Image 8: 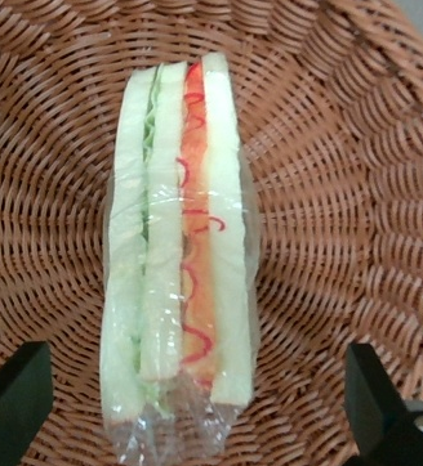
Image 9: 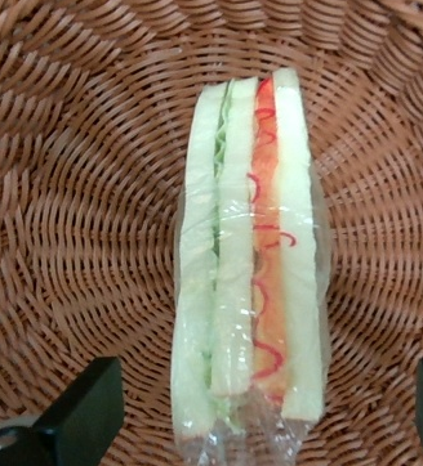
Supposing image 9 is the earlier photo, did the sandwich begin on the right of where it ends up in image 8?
yes
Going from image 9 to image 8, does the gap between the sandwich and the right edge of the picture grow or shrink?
grow
